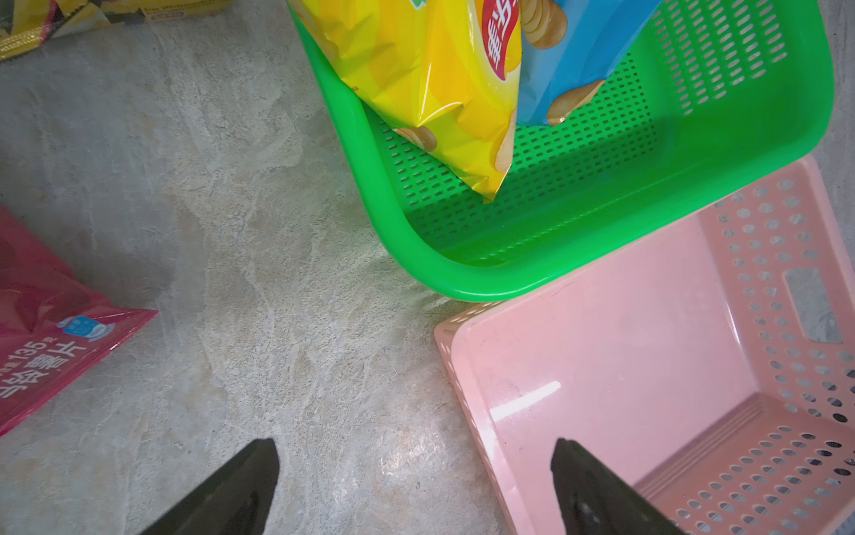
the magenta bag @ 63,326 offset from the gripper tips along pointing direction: 0.059 meters
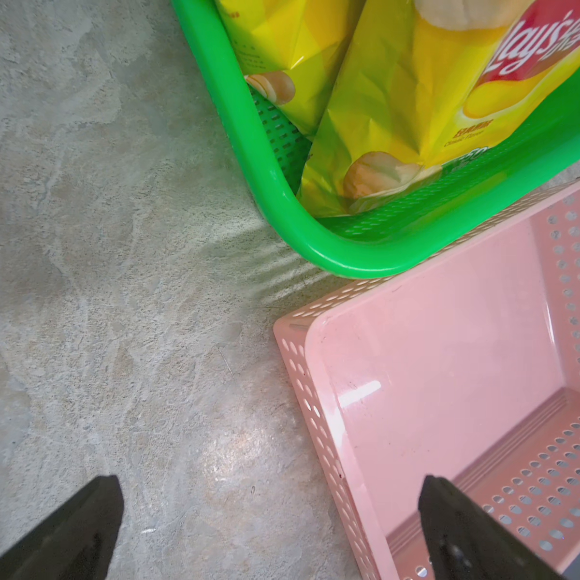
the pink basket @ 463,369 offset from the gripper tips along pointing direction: 0.187 meters
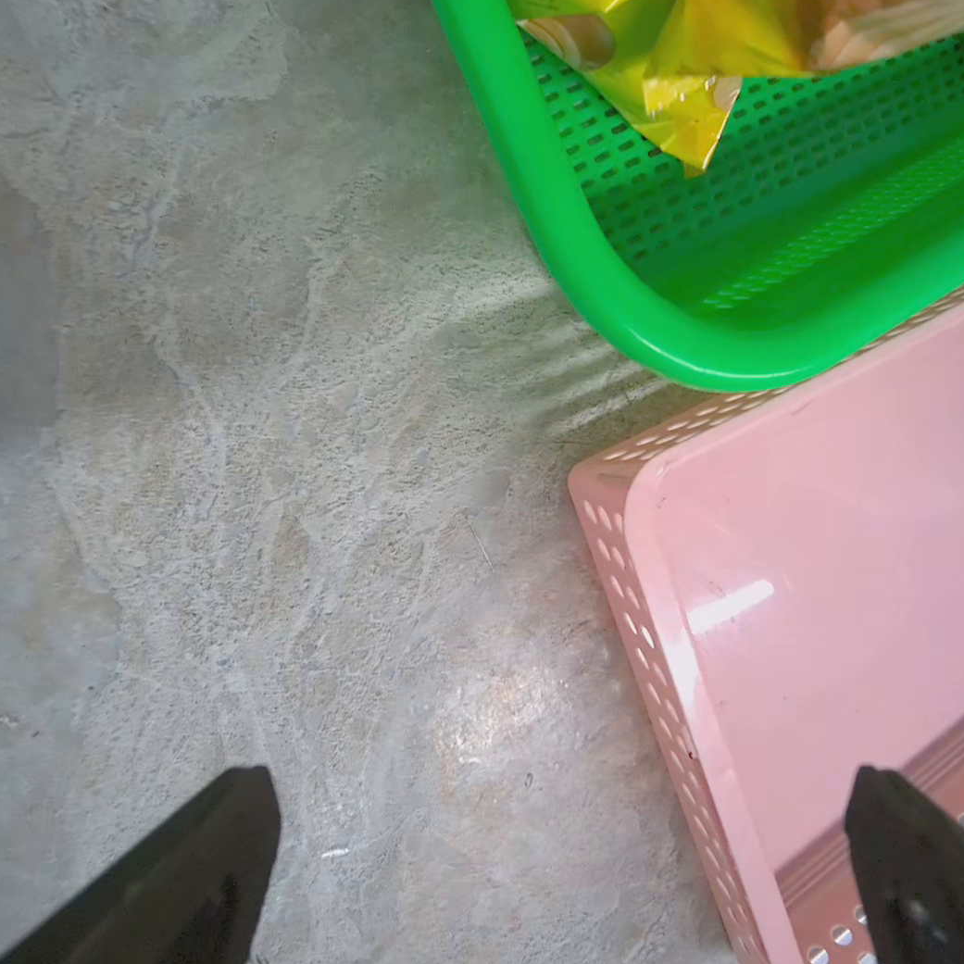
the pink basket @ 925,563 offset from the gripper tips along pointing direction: 0.192 meters
